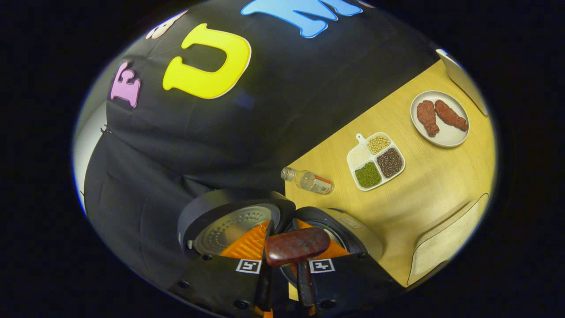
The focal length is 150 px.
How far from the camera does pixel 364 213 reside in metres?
0.33

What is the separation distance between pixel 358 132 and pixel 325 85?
22.3 cm

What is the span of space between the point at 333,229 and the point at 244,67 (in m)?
0.56

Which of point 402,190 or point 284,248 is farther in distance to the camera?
point 402,190

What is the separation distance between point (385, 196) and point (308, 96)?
45.3cm

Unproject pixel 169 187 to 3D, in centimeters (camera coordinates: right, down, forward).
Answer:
(-68.7, 17.7, 63.8)

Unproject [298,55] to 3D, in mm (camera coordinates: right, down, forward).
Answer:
(50, -382, 322)

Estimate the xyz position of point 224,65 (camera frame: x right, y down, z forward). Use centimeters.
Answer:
(-19.5, -36.3, 32.8)

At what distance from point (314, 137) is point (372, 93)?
344 mm

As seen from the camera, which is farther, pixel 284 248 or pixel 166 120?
pixel 166 120

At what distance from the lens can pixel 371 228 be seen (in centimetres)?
29.1

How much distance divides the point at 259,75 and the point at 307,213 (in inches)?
19.22

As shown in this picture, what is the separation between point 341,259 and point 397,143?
1.314ft

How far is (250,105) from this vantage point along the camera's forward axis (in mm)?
484

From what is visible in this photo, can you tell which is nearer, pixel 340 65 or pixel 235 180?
pixel 340 65

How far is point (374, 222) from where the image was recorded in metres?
0.29

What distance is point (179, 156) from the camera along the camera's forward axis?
586 millimetres

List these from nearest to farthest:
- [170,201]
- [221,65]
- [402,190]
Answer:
[402,190] → [221,65] → [170,201]

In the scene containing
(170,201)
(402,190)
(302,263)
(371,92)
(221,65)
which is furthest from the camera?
(170,201)

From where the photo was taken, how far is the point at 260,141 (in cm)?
60.4

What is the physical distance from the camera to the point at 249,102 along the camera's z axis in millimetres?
473

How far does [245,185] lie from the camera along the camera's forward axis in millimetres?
769

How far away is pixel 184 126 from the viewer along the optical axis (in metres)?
0.50
